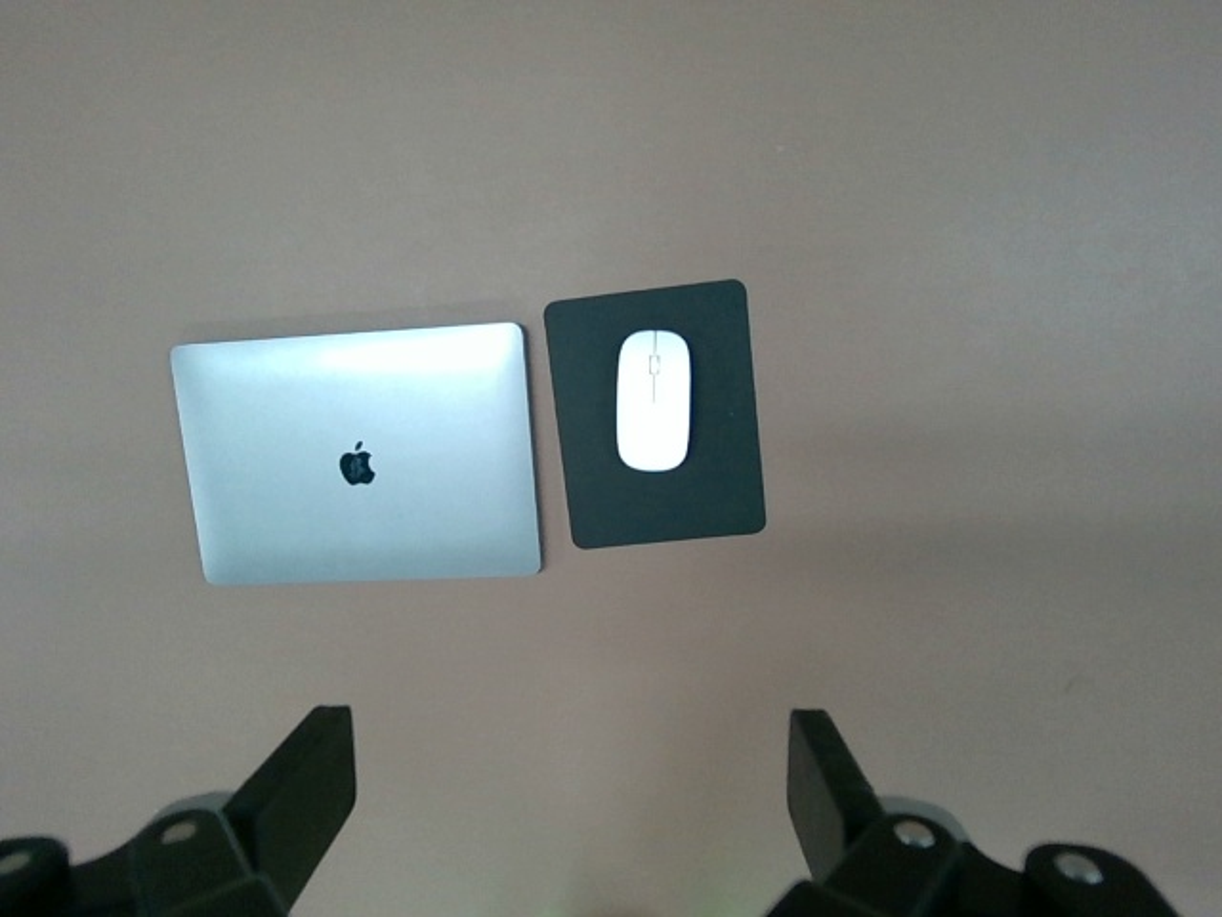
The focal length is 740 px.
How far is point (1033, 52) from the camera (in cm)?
55.3
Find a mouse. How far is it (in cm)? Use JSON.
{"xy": [655, 358], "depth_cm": 58.5}
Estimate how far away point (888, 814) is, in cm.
11.4
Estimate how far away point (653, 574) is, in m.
0.633
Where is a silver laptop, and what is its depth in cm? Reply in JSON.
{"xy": [354, 457], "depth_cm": 62.5}
